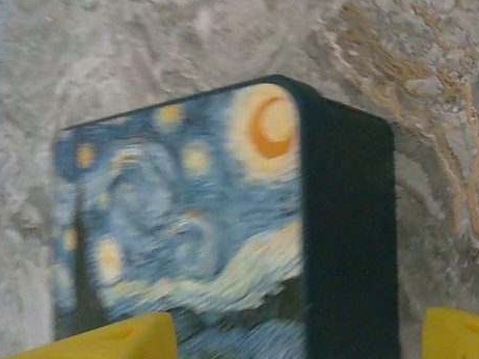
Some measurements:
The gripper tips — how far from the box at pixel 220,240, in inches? Around 2.4 inches
